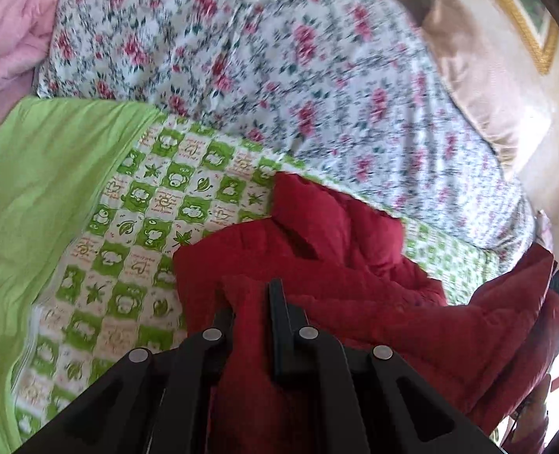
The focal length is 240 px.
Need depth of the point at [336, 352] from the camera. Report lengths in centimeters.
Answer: 7 centimeters
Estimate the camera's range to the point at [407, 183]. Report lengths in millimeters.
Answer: 449 millimeters
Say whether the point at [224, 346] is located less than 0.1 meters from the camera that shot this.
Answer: Yes
